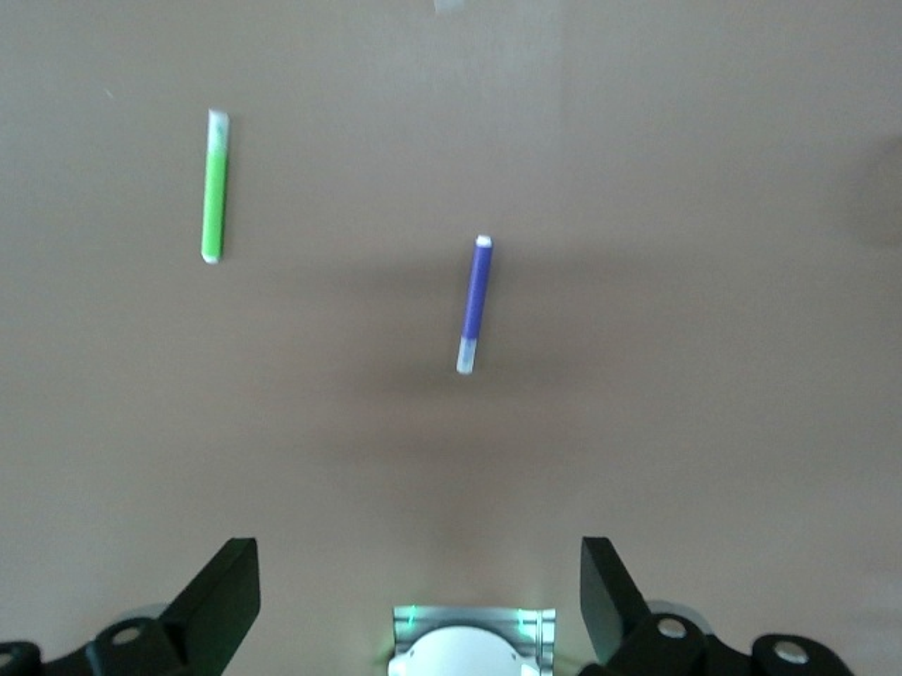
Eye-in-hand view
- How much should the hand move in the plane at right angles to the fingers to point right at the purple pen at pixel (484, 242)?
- right 3.5cm; up 12.2cm
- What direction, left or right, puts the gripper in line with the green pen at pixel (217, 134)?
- left
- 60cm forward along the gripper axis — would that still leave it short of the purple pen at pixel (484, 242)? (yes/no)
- no
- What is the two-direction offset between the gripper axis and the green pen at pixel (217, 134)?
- left 19.3cm; up 21.4cm
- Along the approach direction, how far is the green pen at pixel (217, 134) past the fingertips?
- ~31.8cm
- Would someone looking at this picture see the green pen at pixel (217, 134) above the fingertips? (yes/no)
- yes
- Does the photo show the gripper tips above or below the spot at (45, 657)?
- above
